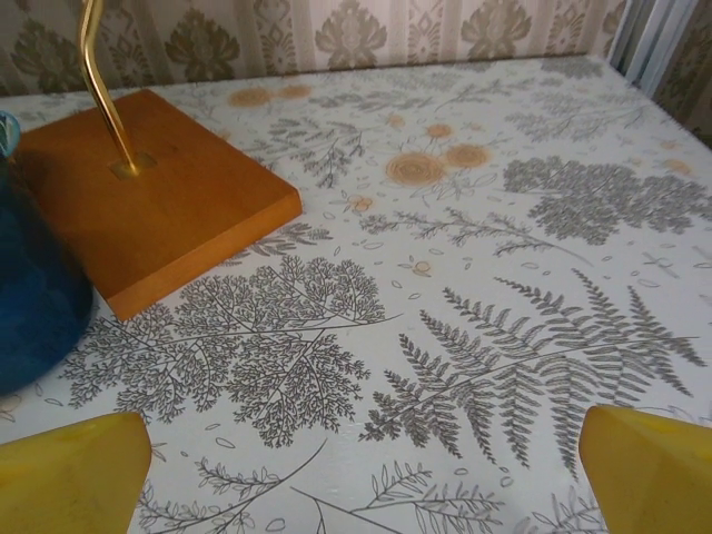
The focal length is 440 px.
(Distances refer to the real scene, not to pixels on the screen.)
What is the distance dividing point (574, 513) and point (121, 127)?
311mm

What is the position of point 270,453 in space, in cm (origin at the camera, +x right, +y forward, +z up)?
(-3.6, 17.4, -7.5)

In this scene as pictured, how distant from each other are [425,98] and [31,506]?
0.379 m

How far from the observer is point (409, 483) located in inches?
6.48

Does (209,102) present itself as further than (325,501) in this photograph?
Yes

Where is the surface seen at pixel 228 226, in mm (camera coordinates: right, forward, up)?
(-73, 244, 23)

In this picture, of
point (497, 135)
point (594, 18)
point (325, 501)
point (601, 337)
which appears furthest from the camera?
point (594, 18)

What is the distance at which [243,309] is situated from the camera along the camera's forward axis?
22.5cm

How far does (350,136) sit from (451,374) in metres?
0.213

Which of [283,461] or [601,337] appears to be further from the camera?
[601,337]

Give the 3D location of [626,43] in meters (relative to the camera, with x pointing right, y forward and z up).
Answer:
(0.263, 0.422, 0.219)

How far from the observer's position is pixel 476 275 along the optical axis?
9.29 inches

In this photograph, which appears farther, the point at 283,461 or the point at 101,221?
the point at 101,221

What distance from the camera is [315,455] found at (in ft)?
0.567

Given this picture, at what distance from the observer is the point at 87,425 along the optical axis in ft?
0.277

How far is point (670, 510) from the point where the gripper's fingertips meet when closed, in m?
0.054

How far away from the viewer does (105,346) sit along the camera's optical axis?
0.694ft

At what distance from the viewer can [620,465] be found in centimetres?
8.1

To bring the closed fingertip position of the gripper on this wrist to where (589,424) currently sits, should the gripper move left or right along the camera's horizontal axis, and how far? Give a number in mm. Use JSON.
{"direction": "right", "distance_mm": 47}

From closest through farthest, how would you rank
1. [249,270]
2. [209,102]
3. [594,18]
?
[249,270], [209,102], [594,18]

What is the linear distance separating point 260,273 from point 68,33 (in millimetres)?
335

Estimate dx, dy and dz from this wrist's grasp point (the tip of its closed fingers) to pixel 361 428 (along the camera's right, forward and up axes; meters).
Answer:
(0.000, 0.087, -0.032)

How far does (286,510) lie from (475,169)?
0.239m

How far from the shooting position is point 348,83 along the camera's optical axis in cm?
40.2

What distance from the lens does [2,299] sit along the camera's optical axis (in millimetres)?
167

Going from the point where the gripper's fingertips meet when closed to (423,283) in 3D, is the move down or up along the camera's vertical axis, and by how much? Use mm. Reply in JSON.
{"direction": "up", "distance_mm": 27}
